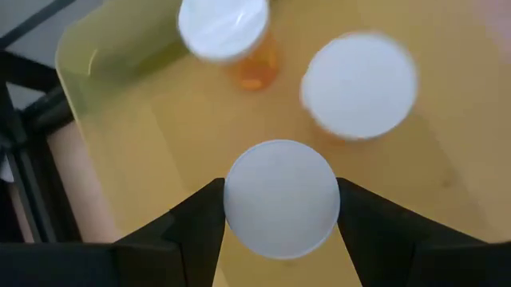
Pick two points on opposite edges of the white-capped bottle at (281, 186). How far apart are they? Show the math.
Actual size ≈ 4.5 cm
Opposite edges: (281, 139), (281, 259)
Size in pixels = 259 - 139 = 120 px
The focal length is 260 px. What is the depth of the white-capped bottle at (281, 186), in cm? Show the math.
Depth = focal length · actual size / size in pixels = 260 · 4.5 / 120 = 9.8 cm
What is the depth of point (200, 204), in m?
0.080
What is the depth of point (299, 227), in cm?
9.8
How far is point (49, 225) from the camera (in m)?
0.194
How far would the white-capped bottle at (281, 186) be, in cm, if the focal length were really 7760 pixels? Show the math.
Depth = focal length · actual size / size in pixels = 7760 · 4.5 / 120 = 291.0 cm
